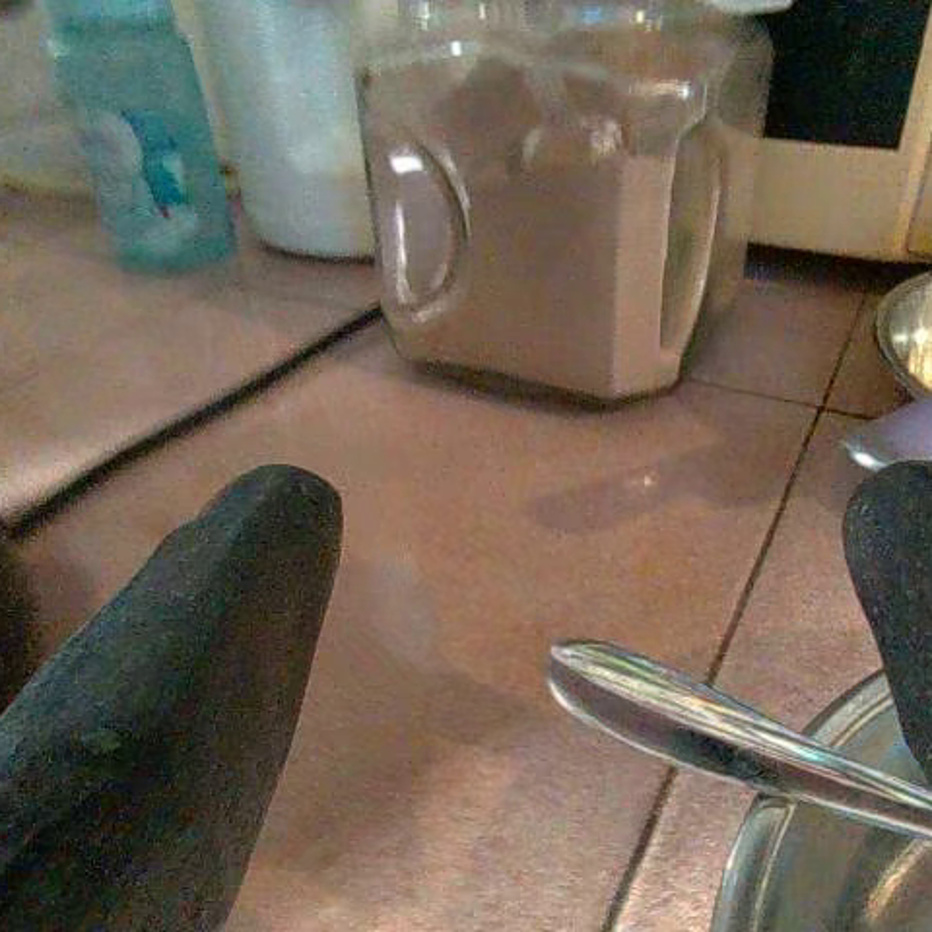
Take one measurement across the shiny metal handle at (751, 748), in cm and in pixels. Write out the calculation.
Real span ≈ 1.1 cm
Edge pixels: (736, 782), (766, 716)
Apparent span = √((766 - 736)² + (782 - 716)²) = 72 px
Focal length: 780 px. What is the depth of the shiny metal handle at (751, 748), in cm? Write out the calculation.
Depth = focal length × real span / apparent span = 780 × 1.1 / 72 = 11.9 cm
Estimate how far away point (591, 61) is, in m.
0.212
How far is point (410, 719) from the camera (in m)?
0.175
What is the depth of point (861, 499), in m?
0.100
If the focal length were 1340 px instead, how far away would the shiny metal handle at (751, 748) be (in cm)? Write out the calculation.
Depth = focal length × real span / apparent span = 1340 × 1.1 / 72 = 20.5 cm
